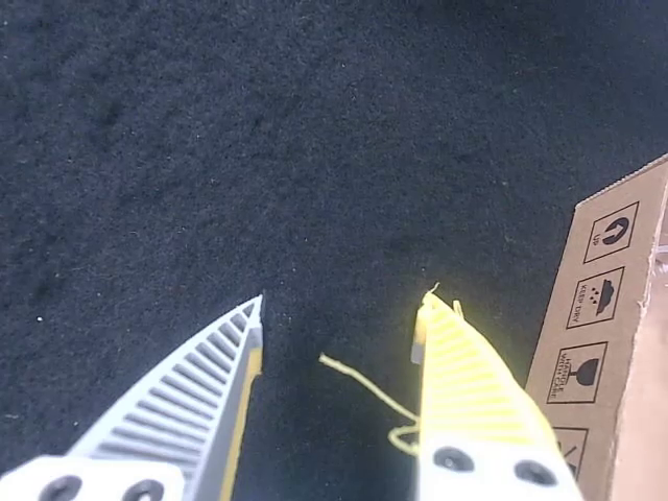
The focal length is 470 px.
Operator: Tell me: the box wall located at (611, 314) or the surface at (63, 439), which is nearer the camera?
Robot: The surface at (63, 439)
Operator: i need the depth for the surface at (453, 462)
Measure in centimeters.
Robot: 7.8 centimeters
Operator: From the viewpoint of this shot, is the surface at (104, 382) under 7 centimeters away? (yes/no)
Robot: No
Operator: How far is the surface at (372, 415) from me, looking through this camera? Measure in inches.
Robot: 6.8 inches
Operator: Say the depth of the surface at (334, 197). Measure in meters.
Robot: 0.198 meters
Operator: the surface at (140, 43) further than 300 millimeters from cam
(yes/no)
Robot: No
